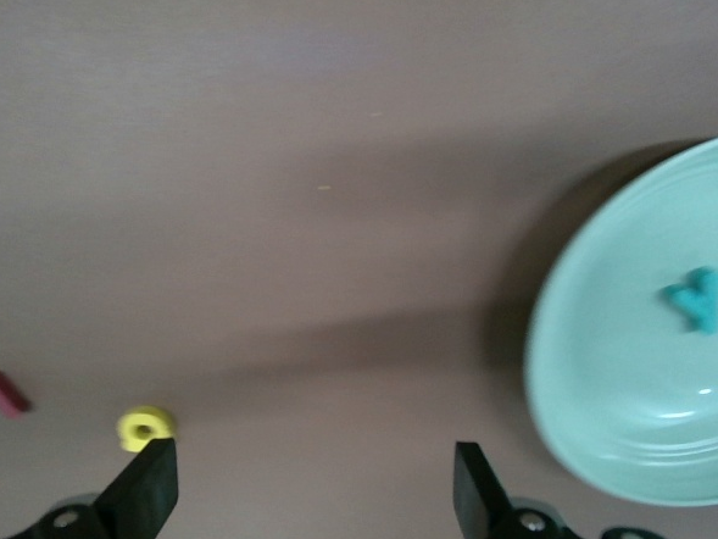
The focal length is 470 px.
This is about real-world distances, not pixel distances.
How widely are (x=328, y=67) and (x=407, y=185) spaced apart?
6.2cm

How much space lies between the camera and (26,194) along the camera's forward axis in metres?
0.21

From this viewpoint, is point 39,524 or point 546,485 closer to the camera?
point 39,524

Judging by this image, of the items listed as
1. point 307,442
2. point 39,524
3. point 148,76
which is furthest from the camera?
point 307,442

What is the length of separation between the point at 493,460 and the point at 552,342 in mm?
87

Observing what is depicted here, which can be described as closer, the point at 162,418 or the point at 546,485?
the point at 162,418

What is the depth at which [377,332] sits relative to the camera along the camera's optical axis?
0.24 m

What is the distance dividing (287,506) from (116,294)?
158mm

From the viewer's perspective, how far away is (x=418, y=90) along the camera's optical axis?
20.9 cm

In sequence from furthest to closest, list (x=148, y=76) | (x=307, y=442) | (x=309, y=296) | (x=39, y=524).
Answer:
1. (x=307, y=442)
2. (x=309, y=296)
3. (x=148, y=76)
4. (x=39, y=524)

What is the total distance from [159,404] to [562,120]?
9.77 inches

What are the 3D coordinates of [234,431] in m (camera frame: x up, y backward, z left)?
(-0.090, -0.260, 0.070)

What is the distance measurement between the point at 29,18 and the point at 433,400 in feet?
0.85

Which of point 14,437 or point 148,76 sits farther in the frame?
point 14,437

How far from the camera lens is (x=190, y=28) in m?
0.20

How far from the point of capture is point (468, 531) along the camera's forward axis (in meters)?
0.13

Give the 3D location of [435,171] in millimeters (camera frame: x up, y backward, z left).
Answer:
(45, -220, -35)

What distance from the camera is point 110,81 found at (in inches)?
7.97

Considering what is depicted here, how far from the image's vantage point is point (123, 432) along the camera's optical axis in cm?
24.8

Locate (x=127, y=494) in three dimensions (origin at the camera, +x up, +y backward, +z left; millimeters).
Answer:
(-56, -115, 58)

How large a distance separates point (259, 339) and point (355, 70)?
0.14 m

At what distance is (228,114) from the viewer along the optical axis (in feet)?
0.68

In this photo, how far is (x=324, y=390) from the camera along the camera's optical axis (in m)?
0.25
